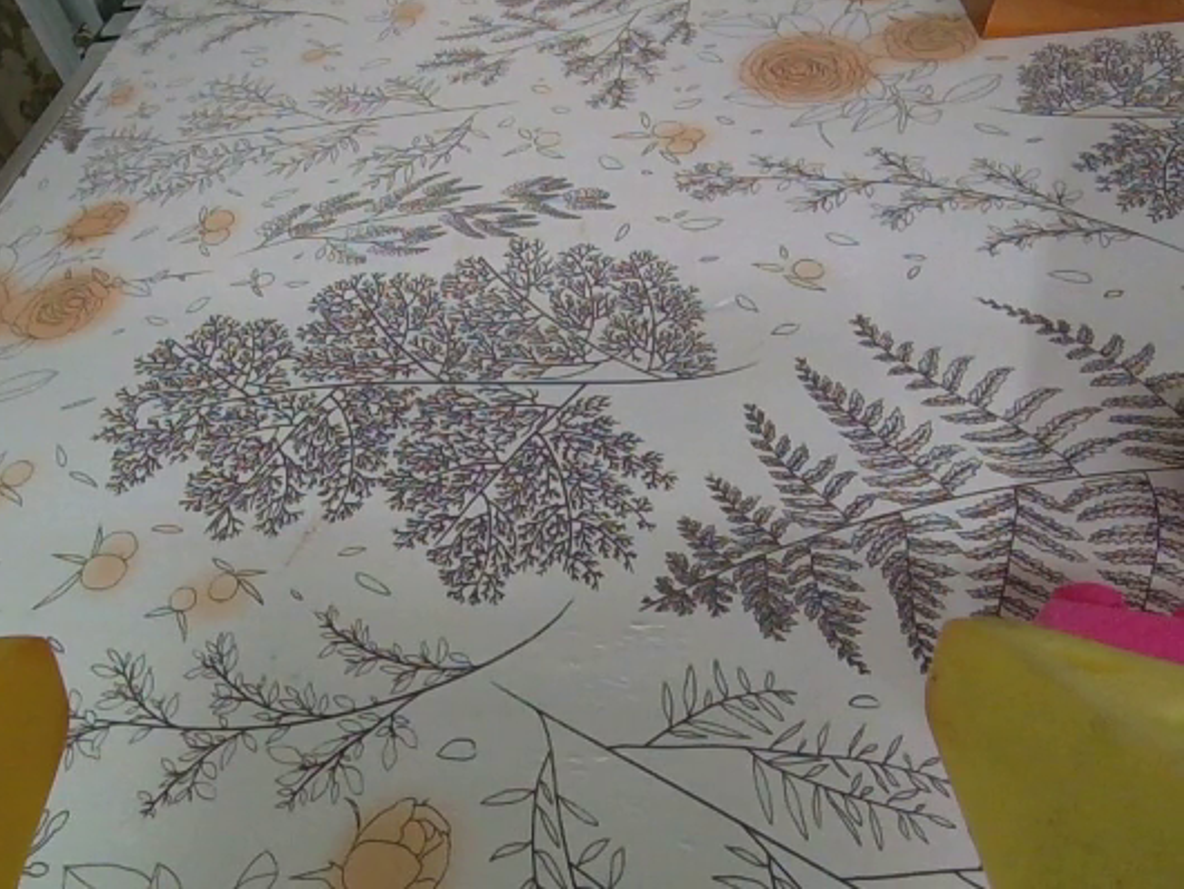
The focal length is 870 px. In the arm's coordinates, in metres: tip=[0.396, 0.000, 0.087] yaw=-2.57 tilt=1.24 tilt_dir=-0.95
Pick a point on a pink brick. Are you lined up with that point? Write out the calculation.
Pink brick: pixel (1111, 619)
Going straight down, the gripper lands at: (558, 857)
Gap right in the picture ≈ 0.083 m
Gap up in the picture ≈ 0.018 m
Picture right, in the arm's axes = (cos(yaw), sin(yaw)) = (cos(-2.57), sin(-2.57)) = (-0.841, -0.541)
Picture up, in the arm's axes = (-sin(yaw), cos(yaw)) = (0.541, -0.841)
Move = gap right × picture right + gap up × picture up = 0.083 × (-0.841, -0.541) + 0.018 × (0.541, -0.841) = (-0.060, -0.060) m
Goal = tip + move = (0.396, 0.000) + (-0.060, -0.060) = (0.336, -0.060) m
Length of the move = √((-0.060)² + (-0.060)²) = 0.085 m
Lined up (within 0.02 m)? 0.085 ≥ 0.02, so no
